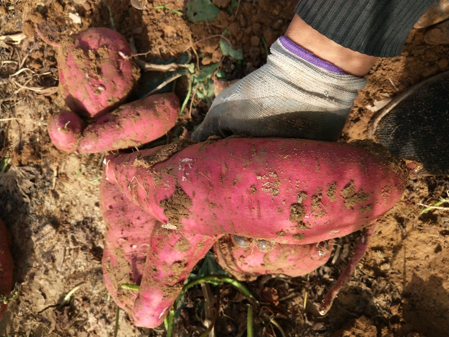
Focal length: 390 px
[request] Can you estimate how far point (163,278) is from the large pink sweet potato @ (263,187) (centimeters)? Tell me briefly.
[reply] The distance separating the large pink sweet potato @ (263,187) and point (163,278) is roughly 15.7 cm.
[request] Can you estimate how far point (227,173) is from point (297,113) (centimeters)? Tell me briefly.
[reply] The distance separating point (297,113) and point (227,173) is roughly 9.8 cm.
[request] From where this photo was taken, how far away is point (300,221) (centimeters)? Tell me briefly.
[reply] Relative to the camera, point (300,221) sits at a depth of 31.6 cm.
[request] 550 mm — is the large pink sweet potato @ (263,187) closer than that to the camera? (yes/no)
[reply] Yes.
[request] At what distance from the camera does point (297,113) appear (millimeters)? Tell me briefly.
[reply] Point (297,113) has a depth from the camera of 370 mm.
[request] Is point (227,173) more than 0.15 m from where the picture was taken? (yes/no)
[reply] Yes.
